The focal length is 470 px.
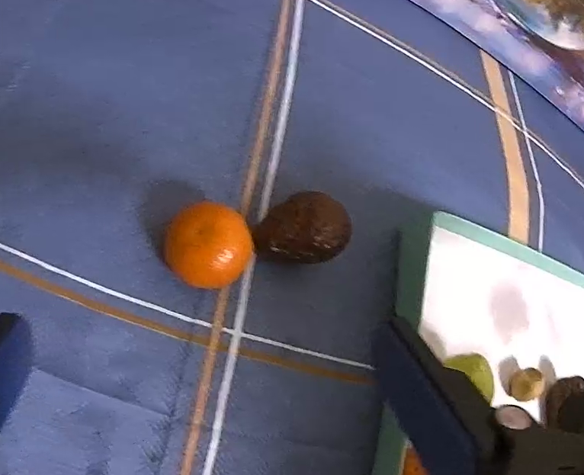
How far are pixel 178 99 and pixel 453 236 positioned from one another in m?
0.17

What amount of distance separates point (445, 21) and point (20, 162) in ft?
1.17

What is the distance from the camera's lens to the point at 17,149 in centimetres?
17.2

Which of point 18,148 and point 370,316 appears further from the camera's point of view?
point 370,316

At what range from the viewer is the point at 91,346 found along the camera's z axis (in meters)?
0.17

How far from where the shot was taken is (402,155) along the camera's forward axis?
0.926ft

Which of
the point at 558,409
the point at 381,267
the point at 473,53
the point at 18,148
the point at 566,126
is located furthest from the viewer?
the point at 566,126

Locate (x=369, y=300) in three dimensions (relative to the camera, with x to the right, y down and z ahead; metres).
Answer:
(0.041, 0.033, 0.243)

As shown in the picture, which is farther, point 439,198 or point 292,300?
point 439,198

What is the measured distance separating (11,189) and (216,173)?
95 mm

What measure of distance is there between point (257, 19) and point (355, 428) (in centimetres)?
23.3

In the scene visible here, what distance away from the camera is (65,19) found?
0.646ft

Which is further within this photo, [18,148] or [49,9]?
[49,9]

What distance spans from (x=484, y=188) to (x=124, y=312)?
252mm

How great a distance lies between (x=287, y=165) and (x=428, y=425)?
171 mm

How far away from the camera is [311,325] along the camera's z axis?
0.731 ft

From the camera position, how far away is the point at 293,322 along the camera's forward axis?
0.717 ft

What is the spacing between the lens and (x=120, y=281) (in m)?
0.18

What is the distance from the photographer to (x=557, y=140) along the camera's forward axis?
1.363 ft

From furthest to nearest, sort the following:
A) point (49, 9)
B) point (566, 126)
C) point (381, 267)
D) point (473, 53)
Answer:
point (566, 126) → point (473, 53) → point (381, 267) → point (49, 9)

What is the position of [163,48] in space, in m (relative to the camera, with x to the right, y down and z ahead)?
(-0.064, -0.098, 0.221)

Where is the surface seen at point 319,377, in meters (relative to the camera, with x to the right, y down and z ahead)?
(0.015, 0.066, 0.218)

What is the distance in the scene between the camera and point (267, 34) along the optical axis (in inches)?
10.12
